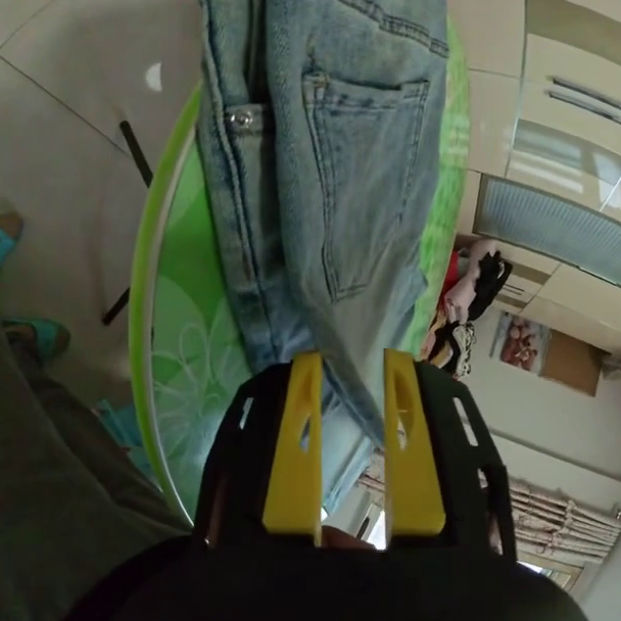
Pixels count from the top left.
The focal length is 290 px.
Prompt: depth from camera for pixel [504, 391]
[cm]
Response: 205.5cm

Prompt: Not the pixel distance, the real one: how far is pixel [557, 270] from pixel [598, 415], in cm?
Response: 170.8cm

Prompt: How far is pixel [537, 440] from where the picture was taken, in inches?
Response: 69.9in

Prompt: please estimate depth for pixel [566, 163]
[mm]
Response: 694mm

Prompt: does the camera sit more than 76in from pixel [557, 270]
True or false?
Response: False

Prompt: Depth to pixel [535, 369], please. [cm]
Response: 200.1cm

